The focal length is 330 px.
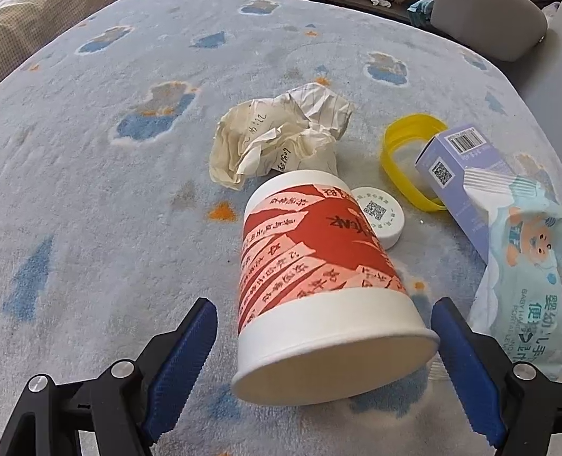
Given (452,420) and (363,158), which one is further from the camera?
(363,158)

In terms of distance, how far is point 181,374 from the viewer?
0.086 m

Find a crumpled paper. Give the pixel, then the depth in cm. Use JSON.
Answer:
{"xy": [280, 135], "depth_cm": 17.5}

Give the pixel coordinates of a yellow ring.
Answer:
(410, 157)

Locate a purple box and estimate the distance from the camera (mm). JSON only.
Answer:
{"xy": [456, 193], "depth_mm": 167}

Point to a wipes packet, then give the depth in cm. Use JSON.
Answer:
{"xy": [528, 283], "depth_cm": 10.8}

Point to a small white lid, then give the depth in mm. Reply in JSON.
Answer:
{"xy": [378, 215], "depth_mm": 176}

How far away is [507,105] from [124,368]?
45.9 cm

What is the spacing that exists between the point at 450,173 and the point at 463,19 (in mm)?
819

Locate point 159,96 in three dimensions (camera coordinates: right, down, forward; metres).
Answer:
(-0.104, -0.107, 0.241)

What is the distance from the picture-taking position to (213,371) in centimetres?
13.0

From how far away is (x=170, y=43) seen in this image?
30.5 centimetres

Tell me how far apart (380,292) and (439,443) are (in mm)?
96

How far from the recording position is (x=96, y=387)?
68 mm

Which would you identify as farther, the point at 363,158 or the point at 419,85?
the point at 419,85

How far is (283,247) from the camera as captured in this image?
106mm

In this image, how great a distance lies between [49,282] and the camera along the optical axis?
0.142 m

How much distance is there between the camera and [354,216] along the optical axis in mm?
118

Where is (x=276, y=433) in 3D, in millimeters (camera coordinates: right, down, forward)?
(-4, 85, 117)

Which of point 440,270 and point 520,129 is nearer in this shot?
point 440,270

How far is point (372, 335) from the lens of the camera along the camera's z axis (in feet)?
0.254

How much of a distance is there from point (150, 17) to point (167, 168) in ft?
1.060
